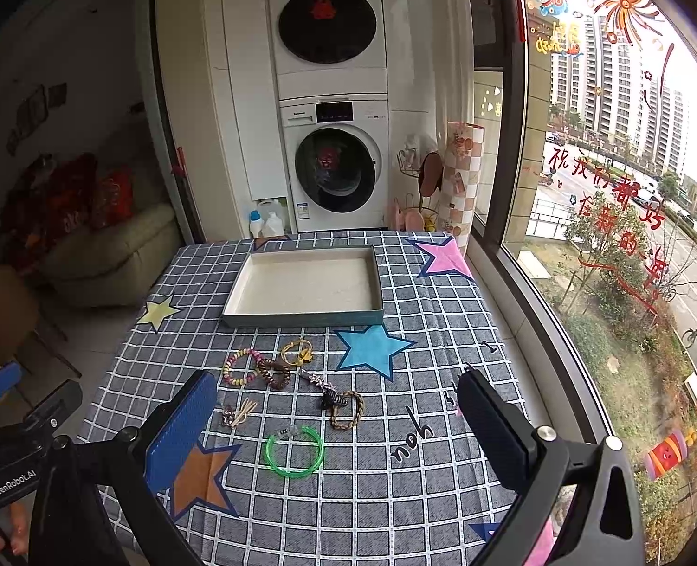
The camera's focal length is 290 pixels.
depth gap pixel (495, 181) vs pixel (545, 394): 377 mm.
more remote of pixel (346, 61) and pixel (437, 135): Pixel (437, 135).
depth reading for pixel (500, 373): 395 mm.
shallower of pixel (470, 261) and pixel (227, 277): Pixel (227, 277).
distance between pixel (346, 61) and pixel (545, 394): 1786 mm.
